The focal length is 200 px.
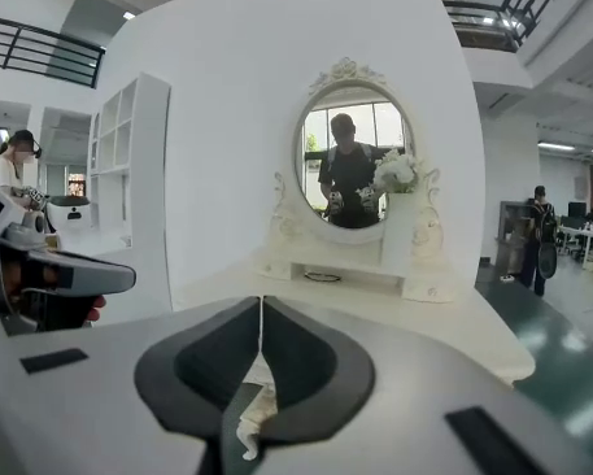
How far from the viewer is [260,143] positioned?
2.544ft

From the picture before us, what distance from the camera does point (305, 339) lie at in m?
0.08

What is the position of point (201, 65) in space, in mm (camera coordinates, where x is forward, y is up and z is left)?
(797, 1009, 538)

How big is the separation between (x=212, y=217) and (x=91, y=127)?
74.04 inches

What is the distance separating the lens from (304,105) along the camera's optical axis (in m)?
0.67

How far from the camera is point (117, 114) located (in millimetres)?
857

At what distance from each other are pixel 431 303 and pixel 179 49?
6.409ft

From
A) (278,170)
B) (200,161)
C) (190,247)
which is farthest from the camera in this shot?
(190,247)

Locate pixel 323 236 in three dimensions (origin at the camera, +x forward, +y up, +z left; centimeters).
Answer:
(77.2, 0.1, -10.7)

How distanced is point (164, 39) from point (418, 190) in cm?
205.8

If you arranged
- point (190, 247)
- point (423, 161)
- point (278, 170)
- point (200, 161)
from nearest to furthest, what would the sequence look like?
point (423, 161)
point (278, 170)
point (200, 161)
point (190, 247)

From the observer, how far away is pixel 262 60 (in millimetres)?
677

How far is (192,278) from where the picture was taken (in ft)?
3.64

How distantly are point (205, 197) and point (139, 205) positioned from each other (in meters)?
0.48

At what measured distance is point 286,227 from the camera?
2.639 feet

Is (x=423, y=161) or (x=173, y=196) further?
(x=173, y=196)

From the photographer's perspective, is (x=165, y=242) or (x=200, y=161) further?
(x=165, y=242)

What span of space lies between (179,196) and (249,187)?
53.2cm

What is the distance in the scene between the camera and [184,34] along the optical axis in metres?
0.79

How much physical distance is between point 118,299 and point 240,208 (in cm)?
97.7

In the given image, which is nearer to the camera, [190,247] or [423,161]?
[423,161]

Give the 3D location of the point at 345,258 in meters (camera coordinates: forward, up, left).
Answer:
(0.726, -0.080, -0.180)

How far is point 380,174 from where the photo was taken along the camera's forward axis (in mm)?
538
